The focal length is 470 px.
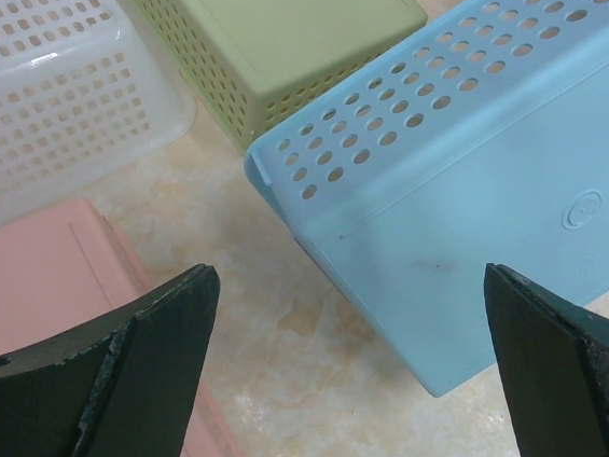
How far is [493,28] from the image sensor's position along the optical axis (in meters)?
0.22

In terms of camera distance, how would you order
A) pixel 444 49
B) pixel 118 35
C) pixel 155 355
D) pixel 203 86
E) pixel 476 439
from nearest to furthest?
1. pixel 155 355
2. pixel 444 49
3. pixel 118 35
4. pixel 476 439
5. pixel 203 86

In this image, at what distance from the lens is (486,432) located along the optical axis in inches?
14.42

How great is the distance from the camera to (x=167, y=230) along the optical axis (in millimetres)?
390

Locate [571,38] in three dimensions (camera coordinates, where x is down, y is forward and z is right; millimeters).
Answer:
(-85, 194, 119)

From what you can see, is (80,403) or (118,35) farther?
(118,35)

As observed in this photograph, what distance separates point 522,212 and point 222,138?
0.918 feet

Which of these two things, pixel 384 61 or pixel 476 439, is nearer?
pixel 384 61

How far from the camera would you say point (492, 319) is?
0.14 meters

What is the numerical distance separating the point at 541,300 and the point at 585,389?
0.087 ft

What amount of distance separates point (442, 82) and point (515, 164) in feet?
0.17

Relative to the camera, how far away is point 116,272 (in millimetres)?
290

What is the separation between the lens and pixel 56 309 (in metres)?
0.28

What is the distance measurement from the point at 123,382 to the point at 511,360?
93 mm

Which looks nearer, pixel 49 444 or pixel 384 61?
pixel 49 444

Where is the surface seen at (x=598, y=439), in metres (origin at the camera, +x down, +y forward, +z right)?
(0.037, 0.076, 0.051)

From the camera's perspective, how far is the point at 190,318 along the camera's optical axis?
127 mm

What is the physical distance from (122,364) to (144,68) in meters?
0.32

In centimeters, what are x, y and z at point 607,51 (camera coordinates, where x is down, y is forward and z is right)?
(-7.9, 19.1, 13.4)

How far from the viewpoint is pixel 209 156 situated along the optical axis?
0.42 m

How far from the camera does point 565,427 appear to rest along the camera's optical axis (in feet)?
0.29

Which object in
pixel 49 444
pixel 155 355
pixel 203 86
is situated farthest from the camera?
pixel 203 86

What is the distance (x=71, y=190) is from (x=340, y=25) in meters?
0.26
